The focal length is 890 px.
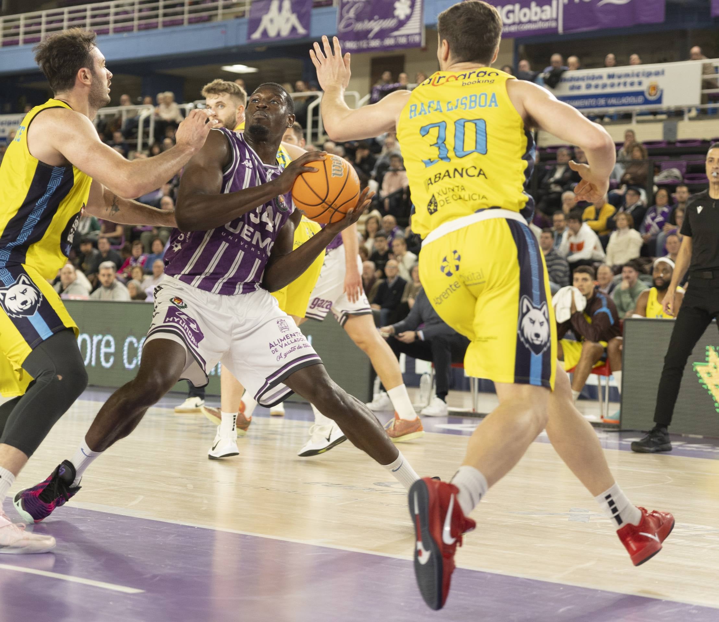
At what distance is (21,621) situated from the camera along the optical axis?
7.82 ft

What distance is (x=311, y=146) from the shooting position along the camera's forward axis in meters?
18.5

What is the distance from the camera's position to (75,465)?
11.9ft

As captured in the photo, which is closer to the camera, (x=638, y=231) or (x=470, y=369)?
(x=470, y=369)

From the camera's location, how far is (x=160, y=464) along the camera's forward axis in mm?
5309

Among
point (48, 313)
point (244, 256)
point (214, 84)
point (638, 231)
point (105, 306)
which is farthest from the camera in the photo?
point (638, 231)

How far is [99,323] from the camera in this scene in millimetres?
10875

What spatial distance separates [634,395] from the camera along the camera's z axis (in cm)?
791

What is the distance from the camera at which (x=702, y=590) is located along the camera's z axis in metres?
2.94

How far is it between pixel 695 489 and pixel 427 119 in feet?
10.2

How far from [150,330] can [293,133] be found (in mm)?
3176

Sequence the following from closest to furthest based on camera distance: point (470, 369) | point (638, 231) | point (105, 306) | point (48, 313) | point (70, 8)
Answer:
point (470, 369) → point (48, 313) → point (105, 306) → point (638, 231) → point (70, 8)

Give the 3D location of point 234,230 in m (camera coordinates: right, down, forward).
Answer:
(-0.55, -0.35, 3.93)

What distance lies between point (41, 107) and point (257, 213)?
1013 millimetres

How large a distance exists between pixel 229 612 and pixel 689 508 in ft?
9.12

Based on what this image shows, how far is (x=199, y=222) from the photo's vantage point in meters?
3.61

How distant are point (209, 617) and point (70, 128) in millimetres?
1834

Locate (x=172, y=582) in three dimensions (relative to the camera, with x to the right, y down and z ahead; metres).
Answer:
(-0.59, 0.86, 2.83)

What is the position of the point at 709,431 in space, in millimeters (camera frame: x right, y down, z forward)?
(2953, 1013, 7520)

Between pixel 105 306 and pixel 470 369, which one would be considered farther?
pixel 105 306

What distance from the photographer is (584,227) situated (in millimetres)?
12586

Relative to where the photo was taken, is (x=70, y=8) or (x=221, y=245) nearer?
(x=221, y=245)

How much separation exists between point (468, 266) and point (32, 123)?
175 centimetres
